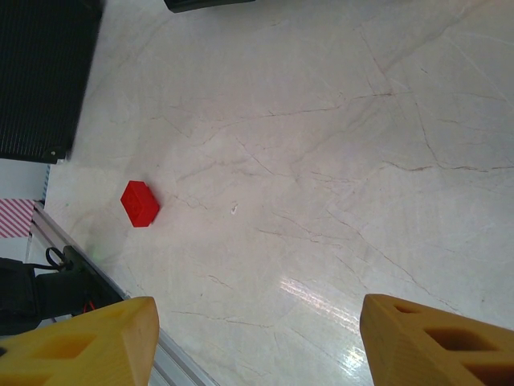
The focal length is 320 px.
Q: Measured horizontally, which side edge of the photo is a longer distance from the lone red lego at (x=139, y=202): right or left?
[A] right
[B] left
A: A
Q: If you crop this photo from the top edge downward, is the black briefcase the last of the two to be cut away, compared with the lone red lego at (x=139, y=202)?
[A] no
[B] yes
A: A
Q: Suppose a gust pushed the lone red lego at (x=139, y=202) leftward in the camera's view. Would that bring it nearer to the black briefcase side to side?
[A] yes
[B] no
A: A
